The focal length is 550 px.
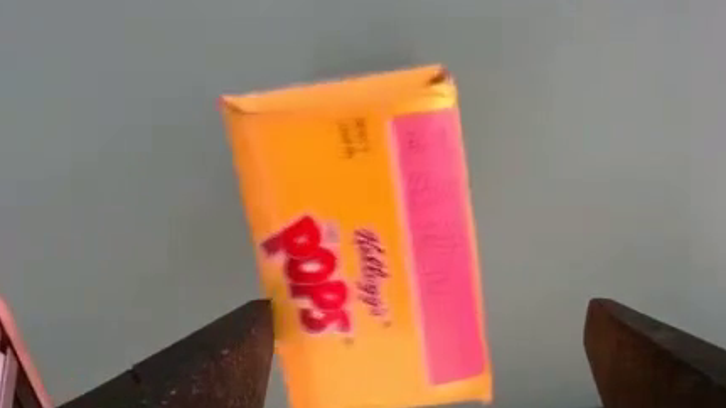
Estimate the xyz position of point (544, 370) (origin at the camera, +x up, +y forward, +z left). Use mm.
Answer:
(-67, 216, -73)

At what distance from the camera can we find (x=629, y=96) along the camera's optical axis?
20.7 centimetres

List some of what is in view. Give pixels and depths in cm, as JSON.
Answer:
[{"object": "flat yellow box", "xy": [368, 240], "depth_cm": 10.1}]

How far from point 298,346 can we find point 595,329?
2.22 inches

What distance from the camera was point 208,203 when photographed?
239 millimetres

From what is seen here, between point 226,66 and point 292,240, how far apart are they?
15.5 cm

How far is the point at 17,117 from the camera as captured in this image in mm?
254

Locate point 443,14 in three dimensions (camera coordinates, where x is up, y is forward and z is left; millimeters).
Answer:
(74, 219, -32)

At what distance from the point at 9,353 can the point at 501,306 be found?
0.212 m

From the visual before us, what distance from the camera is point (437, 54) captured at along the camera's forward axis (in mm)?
220

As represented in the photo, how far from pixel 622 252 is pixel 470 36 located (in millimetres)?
103

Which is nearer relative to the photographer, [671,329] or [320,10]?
[671,329]

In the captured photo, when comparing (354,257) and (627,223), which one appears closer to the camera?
(354,257)

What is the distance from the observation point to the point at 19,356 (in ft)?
0.829

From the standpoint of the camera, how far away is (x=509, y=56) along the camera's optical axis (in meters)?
0.215

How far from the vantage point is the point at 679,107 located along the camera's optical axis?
204 mm

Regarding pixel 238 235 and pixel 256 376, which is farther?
pixel 238 235

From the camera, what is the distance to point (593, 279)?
21.1 centimetres
